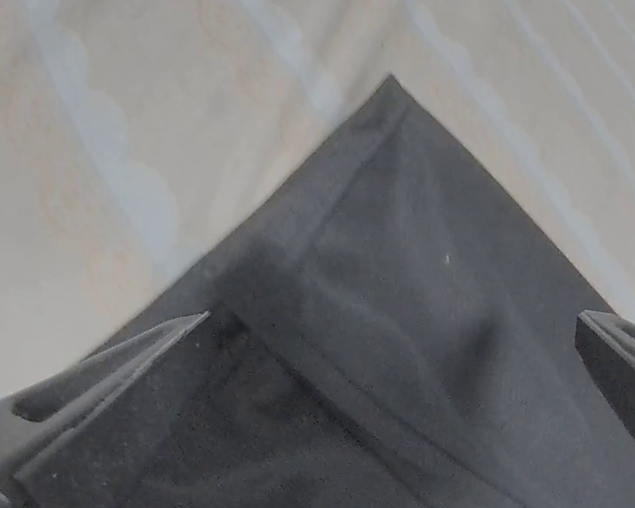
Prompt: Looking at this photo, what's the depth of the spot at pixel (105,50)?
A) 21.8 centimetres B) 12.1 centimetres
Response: B

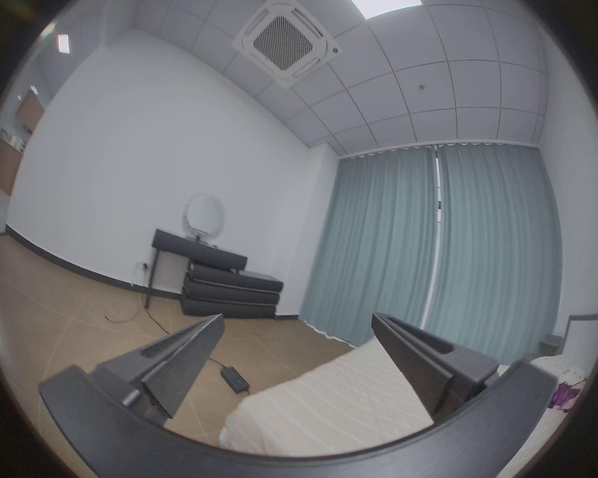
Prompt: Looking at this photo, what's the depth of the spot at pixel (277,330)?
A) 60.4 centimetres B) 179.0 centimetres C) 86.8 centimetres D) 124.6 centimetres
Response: B

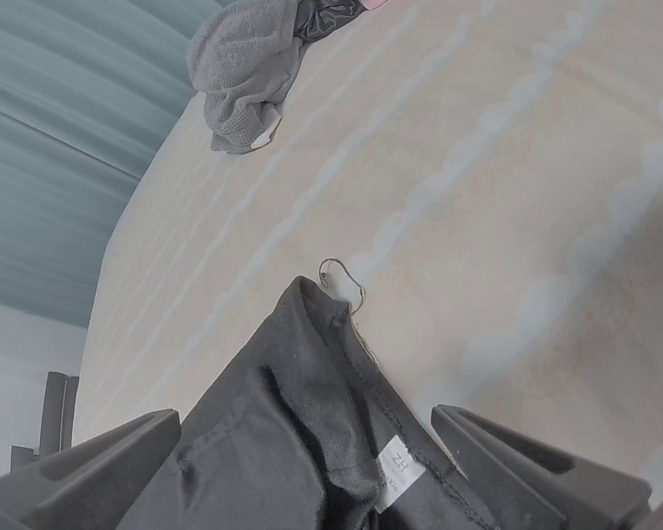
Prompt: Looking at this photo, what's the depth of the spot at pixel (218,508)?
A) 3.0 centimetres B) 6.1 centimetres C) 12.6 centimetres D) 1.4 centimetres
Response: C

